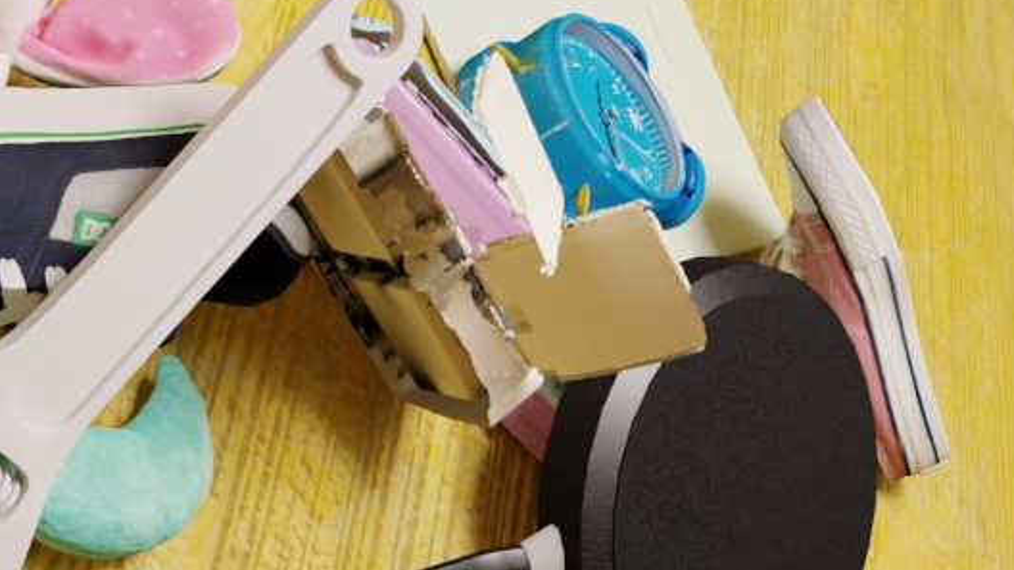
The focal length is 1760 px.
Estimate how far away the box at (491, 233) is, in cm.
66.4
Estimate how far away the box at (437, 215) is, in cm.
77.9
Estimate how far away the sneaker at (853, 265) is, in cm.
98.8
